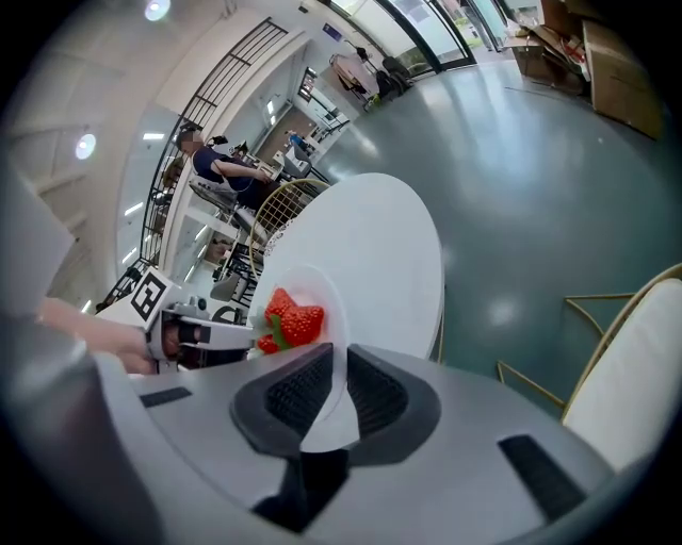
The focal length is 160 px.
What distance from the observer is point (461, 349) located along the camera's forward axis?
519mm

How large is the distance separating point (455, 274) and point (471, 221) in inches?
11.84

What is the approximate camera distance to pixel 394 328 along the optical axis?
12.5 centimetres

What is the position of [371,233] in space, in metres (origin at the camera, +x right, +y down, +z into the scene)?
(0.039, -0.044, 0.198)

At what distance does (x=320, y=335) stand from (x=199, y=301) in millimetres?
191

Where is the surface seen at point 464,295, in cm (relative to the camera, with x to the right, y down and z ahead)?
(53.9, 11.8, 59.9)

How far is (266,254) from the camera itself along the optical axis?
750mm

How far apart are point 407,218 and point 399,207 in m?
0.025

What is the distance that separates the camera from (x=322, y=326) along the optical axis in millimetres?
176

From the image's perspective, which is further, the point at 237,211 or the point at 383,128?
the point at 383,128

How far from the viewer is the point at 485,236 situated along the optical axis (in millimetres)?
606

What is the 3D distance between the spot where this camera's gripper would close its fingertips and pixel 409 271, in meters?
0.090

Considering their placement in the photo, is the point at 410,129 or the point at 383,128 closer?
the point at 410,129

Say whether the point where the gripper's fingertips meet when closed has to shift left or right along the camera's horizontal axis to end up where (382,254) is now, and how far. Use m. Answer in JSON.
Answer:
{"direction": "right", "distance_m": 0.052}

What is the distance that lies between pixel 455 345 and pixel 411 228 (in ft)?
2.186

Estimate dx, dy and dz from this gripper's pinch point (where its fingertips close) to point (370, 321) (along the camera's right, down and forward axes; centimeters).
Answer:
(3.5, -0.2, 4.1)

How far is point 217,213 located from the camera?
380.8 cm

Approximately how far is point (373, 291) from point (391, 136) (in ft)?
7.976

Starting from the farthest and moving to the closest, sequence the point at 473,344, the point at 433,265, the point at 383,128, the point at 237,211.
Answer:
the point at 383,128 > the point at 237,211 > the point at 473,344 > the point at 433,265

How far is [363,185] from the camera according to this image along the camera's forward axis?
0.259m

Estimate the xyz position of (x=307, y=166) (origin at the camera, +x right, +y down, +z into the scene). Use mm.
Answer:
(-434, -1335, 1881)

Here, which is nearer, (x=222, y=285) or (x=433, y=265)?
(x=433, y=265)

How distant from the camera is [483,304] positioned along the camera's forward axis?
0.525 m

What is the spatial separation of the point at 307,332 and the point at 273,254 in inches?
15.51

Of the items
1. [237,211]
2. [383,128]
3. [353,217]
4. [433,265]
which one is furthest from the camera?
[383,128]

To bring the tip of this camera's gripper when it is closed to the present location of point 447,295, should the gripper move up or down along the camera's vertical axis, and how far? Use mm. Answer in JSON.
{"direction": "down", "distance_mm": 71}

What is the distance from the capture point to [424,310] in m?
0.112
